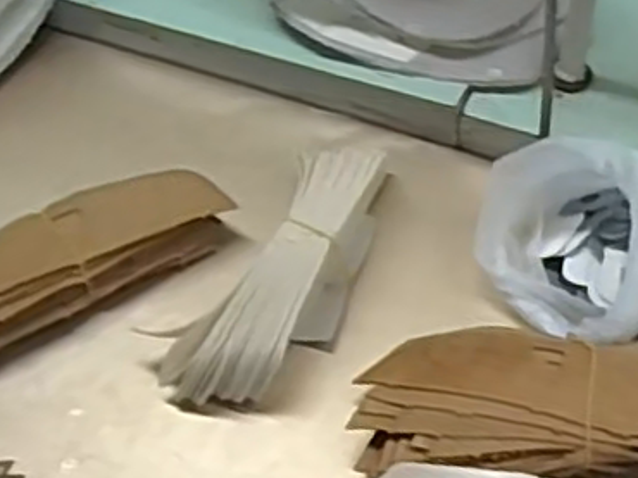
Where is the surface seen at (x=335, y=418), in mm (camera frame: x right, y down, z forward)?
(9, 98, 586)

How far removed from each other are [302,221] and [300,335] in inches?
2.59

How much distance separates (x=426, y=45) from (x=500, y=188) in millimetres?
133

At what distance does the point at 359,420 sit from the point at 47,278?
0.202m

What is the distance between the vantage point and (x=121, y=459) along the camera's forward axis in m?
0.583

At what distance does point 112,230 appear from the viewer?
2.104 ft

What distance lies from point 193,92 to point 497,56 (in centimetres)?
21.6

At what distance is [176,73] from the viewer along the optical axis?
0.763 metres

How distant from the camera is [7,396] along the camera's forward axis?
2.006 feet

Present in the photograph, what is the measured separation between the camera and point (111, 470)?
58.1cm

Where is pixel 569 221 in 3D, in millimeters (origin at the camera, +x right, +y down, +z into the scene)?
(150, -10, 630)

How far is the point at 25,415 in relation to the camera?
605mm

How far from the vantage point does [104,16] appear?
2.572 ft

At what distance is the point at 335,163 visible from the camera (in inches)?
25.15

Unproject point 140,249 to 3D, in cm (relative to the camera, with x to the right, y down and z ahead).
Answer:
(-10.6, 0.6, 63.9)

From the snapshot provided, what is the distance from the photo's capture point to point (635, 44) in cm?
70.2

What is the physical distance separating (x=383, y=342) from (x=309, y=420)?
0.064 m

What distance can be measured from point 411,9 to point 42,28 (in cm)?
27.9
